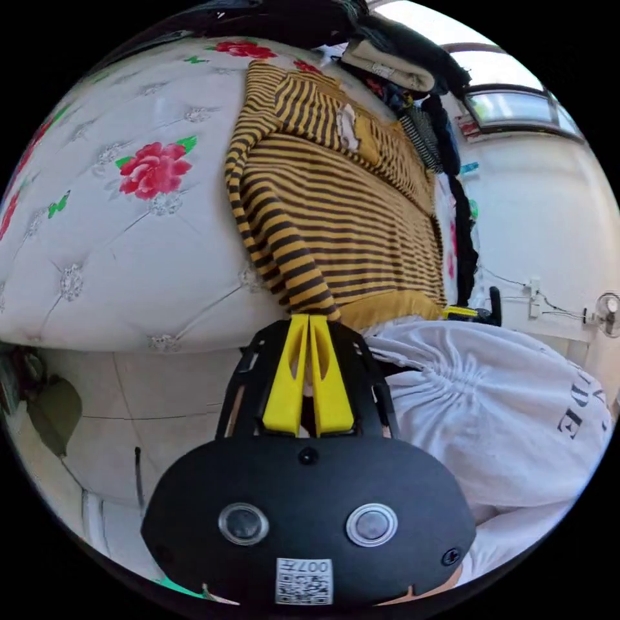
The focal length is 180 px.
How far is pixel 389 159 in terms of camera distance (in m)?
0.282

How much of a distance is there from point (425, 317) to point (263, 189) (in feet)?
1.638

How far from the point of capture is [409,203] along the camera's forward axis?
1.199ft

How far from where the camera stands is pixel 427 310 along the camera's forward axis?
457 mm

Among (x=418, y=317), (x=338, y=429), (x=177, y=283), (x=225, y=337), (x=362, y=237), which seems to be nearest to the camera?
(x=338, y=429)

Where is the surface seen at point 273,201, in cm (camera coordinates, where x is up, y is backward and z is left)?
(10.7, -15.2, 3.8)

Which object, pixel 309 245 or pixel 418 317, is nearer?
pixel 309 245

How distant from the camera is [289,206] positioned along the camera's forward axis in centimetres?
19.0

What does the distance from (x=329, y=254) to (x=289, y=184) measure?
10.2cm

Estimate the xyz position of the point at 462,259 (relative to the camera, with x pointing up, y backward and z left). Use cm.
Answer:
(29.3, -76.0, -81.4)

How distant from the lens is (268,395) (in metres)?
0.070

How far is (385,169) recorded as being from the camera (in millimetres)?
280

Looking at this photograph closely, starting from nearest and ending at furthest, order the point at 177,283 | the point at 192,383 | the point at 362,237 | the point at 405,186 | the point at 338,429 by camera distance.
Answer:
1. the point at 338,429
2. the point at 177,283
3. the point at 362,237
4. the point at 405,186
5. the point at 192,383

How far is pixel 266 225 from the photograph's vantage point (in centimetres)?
15.1

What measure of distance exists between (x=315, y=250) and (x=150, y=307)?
0.624 feet

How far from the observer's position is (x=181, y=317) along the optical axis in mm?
148

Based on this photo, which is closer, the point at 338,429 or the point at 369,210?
the point at 338,429

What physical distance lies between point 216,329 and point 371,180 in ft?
1.133

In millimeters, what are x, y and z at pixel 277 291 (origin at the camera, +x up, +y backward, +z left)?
(23, -181, 36)

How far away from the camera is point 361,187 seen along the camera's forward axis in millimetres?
254

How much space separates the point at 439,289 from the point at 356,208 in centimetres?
41.8

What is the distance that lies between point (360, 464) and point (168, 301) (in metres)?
0.185

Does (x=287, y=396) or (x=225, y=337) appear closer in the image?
(x=287, y=396)
